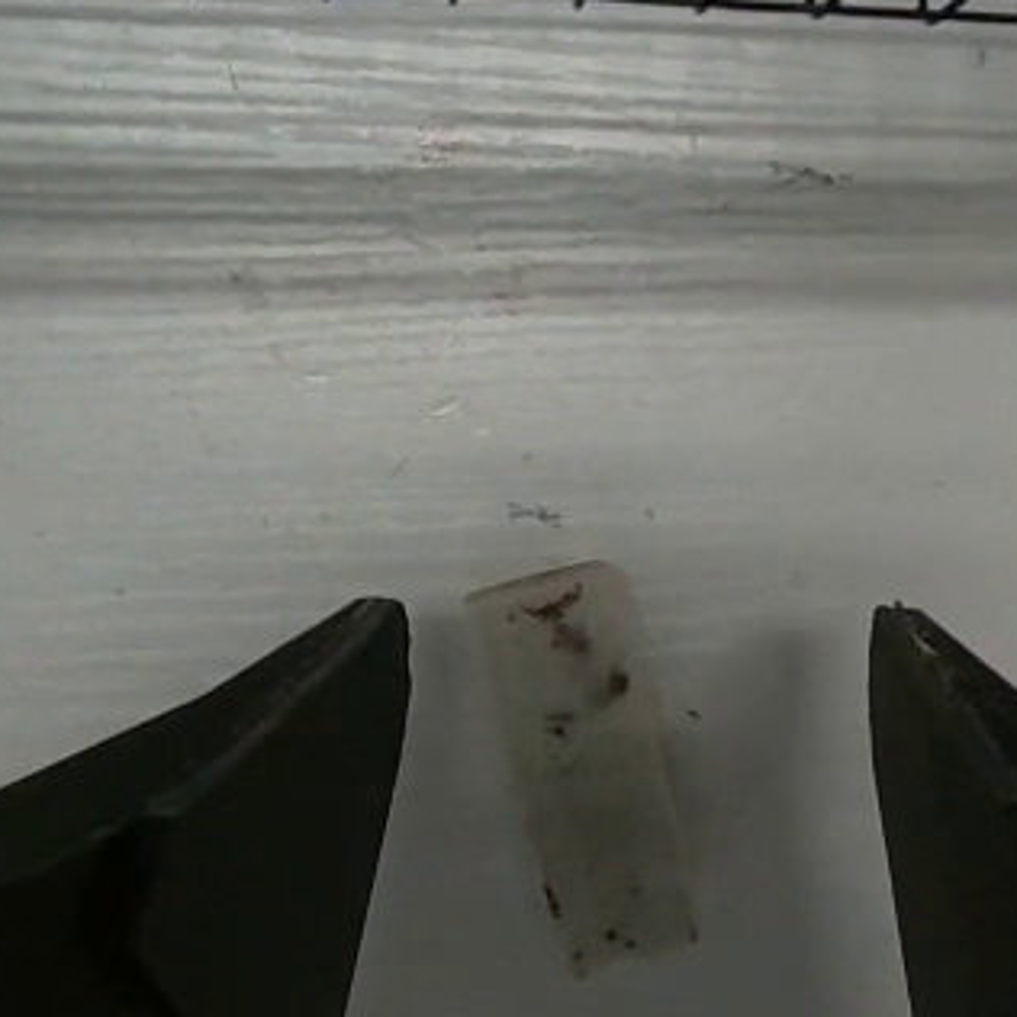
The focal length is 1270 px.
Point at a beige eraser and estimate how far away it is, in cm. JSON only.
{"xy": [587, 757], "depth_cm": 17.3}
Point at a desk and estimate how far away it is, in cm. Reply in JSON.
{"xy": [59, 349], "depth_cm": 16.6}
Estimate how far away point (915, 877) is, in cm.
11.6
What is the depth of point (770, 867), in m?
0.185
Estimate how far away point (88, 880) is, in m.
0.072
